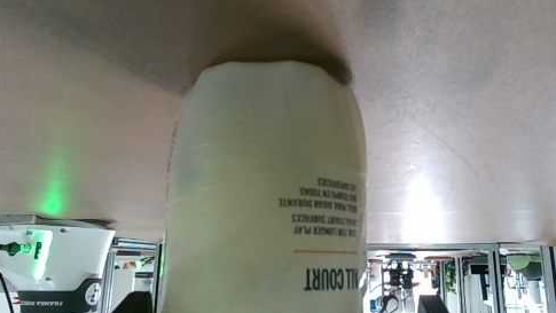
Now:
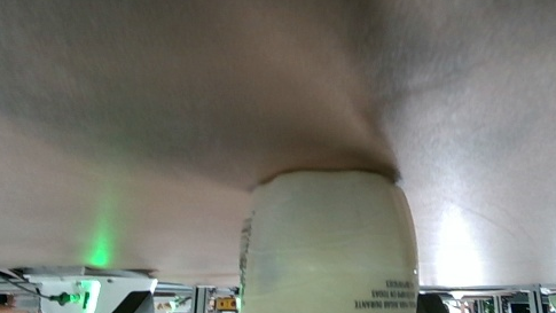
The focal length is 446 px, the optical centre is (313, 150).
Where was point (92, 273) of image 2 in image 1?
[44, 222]
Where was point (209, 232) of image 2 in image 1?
[151, 163]
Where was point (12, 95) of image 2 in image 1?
out of view
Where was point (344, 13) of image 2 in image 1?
out of view
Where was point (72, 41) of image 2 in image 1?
out of view
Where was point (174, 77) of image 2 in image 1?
out of view
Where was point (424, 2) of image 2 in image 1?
out of view
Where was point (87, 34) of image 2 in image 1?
out of view
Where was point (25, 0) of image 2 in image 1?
out of view
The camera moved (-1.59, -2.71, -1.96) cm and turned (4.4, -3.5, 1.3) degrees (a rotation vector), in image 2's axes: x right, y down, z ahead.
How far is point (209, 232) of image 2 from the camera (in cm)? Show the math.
In image 1: (151, 163)
Lens distortion: small
Without the rotation = (151, 163) rotated by (-4.4, 3.5, -1.3) degrees = (181, 200)
Parallax in y = 200 − 232 = -32 px
Pixels from centre = 200 − 150 = 50 px
Depth = (focal length × move down − pixels from centre × move ahead) / parallax = (446 × (-2.71) − 50 × (-1.96)) / (-32) = (-1208.66 − (-98)) / (-32) = -1110.66 / (-32) = 34.7 cm
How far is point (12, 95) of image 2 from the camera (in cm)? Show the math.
In image 1: out of view, so can't triangulate
Estimated depth ≈ 11.2 cm
